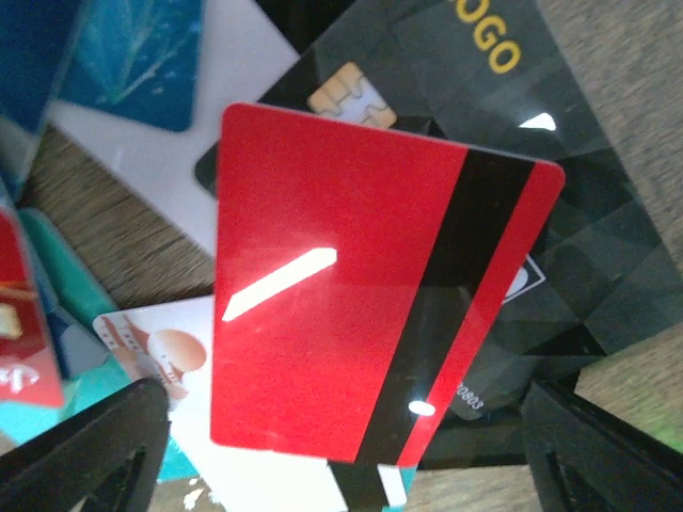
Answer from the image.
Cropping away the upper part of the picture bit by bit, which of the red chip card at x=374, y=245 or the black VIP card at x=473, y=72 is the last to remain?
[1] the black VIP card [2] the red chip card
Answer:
[2]
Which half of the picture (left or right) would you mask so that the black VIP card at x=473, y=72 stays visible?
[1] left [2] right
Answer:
[1]
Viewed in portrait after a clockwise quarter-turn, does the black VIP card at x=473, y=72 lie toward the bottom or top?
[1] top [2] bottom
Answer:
[2]
